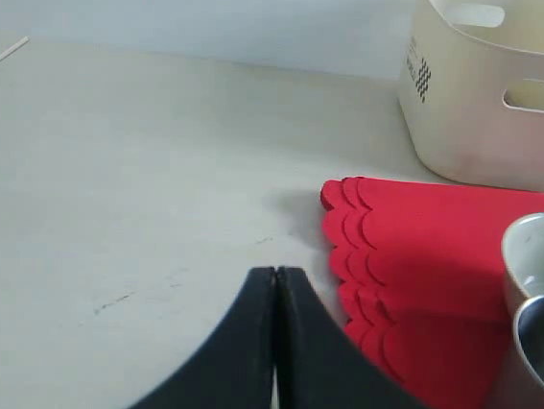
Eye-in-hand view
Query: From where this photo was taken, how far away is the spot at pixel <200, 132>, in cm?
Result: 50.4 cm
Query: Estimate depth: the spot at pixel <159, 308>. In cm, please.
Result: 32.6 cm
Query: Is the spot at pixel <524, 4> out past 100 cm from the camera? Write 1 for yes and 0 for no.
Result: 0
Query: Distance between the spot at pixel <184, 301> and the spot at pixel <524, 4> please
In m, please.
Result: 0.533 m
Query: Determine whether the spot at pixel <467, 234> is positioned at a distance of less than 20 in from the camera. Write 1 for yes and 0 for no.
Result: 1
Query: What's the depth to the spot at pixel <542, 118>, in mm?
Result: 408 mm
